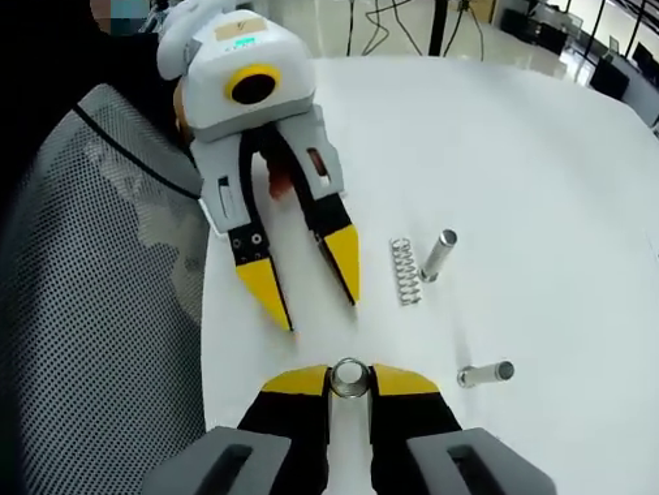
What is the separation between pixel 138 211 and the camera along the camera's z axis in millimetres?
191

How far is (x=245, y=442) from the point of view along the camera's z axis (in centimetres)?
5.3

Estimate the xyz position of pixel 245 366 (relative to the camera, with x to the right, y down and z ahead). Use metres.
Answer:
(-0.064, 0.089, 0.187)

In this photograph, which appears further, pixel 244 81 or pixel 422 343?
pixel 422 343

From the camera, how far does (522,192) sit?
24.7 cm

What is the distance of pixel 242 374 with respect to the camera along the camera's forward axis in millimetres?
184

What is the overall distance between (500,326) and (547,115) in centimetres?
41.0

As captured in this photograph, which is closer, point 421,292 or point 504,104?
point 421,292

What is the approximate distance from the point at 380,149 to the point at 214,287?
22.1 cm

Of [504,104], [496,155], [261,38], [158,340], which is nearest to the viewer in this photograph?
[261,38]

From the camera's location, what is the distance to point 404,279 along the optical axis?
0.685 feet

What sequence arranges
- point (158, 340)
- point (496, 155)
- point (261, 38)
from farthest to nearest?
point (496, 155) → point (158, 340) → point (261, 38)

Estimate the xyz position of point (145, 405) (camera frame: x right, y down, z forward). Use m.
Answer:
(-0.140, 0.119, 0.148)

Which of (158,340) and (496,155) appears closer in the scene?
(158,340)

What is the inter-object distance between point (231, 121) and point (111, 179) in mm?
121

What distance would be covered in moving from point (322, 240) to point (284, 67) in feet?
0.33

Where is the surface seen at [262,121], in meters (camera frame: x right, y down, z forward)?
(-0.041, -0.076, 0.152)

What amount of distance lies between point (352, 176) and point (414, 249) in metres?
0.10

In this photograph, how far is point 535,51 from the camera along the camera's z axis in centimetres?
226.0

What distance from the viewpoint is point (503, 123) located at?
0.31m

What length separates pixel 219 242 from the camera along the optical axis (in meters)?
0.24

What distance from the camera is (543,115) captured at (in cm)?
32.7

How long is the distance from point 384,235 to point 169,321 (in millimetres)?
200
